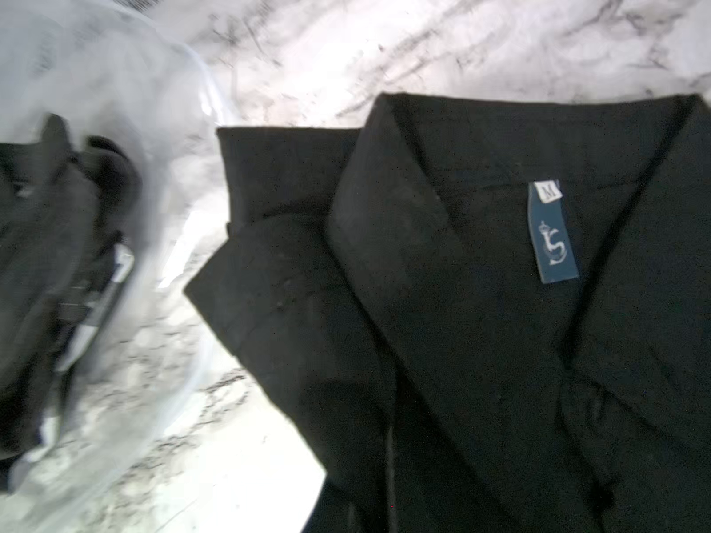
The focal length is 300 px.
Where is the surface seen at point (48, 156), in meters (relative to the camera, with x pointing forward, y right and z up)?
(0.222, -0.216, 0.073)

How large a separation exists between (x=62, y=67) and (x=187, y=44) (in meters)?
0.220

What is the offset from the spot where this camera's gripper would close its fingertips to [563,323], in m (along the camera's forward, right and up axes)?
(0.021, 0.078, 0.027)

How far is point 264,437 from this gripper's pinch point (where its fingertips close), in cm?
12.7

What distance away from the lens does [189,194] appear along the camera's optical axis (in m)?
0.257

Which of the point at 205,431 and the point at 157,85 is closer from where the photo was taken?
the point at 205,431

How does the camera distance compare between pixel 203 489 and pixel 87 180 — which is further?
pixel 87 180

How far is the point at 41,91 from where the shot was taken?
39.5 centimetres

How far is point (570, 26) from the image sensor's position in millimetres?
168

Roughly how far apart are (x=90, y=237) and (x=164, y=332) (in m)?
0.080

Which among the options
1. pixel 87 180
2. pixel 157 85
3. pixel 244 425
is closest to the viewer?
pixel 244 425

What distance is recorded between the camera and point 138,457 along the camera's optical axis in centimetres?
22.6

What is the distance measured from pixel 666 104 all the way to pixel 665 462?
0.150 meters

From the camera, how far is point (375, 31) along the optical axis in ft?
0.721

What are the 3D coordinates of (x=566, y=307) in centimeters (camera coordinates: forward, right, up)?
(11.8, 8.7, -1.6)

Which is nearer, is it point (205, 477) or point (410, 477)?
point (410, 477)

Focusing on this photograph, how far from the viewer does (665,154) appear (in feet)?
0.421

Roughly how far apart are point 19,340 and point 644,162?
36.9cm

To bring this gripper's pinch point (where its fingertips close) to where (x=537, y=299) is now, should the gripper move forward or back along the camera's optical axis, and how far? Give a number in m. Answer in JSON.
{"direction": "forward", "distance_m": 0.023}

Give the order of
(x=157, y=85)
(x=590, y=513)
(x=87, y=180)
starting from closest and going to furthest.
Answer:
(x=590, y=513), (x=87, y=180), (x=157, y=85)

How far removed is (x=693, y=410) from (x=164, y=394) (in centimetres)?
28.9

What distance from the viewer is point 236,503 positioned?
192mm

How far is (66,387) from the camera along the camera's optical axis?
0.847ft

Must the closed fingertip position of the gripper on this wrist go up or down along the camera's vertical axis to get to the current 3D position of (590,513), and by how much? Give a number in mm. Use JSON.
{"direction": "down", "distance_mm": 30}

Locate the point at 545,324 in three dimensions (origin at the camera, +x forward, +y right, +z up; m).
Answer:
(0.116, 0.077, -0.022)

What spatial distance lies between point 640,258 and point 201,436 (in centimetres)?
26.3

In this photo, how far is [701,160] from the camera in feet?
0.400
